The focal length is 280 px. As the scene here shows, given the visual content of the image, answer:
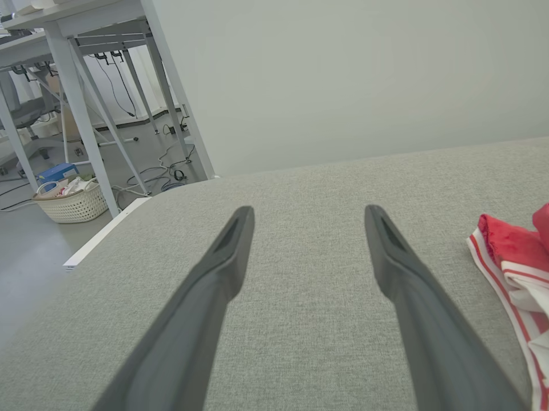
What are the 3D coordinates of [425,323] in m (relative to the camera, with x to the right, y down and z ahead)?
(0.035, 0.028, 0.063)

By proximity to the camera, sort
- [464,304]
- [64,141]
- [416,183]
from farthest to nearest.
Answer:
[64,141] → [416,183] → [464,304]

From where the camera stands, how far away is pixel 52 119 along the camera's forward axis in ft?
8.380

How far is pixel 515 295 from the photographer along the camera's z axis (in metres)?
0.192

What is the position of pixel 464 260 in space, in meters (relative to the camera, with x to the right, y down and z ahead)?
(0.174, 0.051, 0.241)

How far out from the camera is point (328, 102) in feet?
2.171

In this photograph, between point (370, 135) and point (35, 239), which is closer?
point (370, 135)

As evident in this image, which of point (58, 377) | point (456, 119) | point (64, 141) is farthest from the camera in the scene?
point (64, 141)

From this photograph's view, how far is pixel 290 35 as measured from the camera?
0.598 metres

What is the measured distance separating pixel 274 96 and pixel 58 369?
62.8 centimetres

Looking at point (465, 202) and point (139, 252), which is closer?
point (465, 202)

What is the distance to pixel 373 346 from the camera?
20.8 centimetres

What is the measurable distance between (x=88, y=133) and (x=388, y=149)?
3.552ft

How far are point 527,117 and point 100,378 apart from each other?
0.870 m

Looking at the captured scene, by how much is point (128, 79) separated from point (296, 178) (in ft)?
9.116

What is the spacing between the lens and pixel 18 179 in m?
2.554

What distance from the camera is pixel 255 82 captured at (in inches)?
26.63

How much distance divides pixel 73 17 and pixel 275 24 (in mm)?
726

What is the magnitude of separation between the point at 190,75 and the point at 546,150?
0.747m

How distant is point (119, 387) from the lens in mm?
54

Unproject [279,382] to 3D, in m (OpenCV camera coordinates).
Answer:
(0.004, 0.131, 0.208)

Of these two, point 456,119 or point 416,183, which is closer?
point 416,183

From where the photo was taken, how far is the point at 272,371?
21.5 cm
